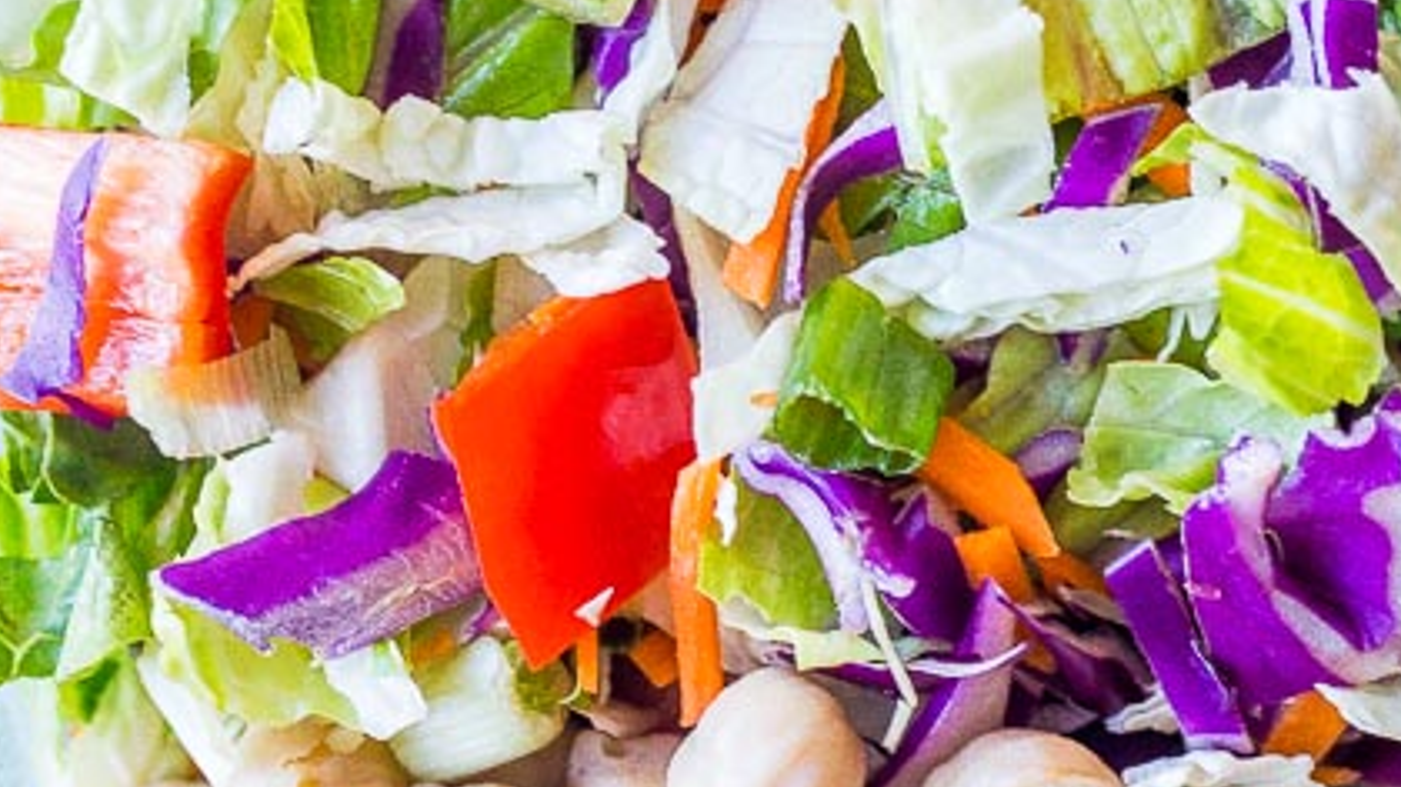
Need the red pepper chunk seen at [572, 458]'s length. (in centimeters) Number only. 2
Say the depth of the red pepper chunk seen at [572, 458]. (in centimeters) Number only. 30
